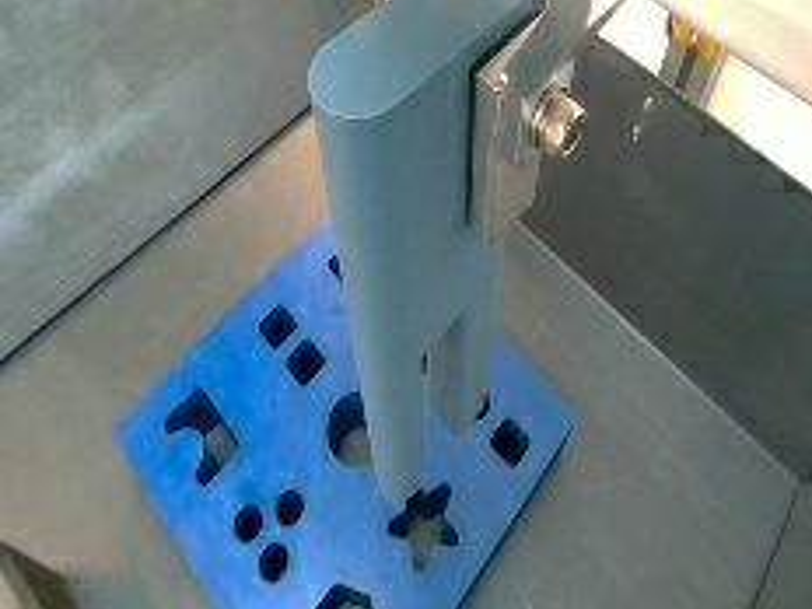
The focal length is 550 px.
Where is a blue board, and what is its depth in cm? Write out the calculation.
Pixel: (250, 453)
Edge pixels: (164, 378), (473, 584)
Apparent size = √((473 − 164)² + (584 − 378)²) = 371 px
Real size ≈ 23.9 cm
Depth = focal length × real size / apparent size = 550 × 23.9 / 371 = 35.4 cm
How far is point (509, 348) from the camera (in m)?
0.41
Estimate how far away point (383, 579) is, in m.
0.34
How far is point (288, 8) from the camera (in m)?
0.56
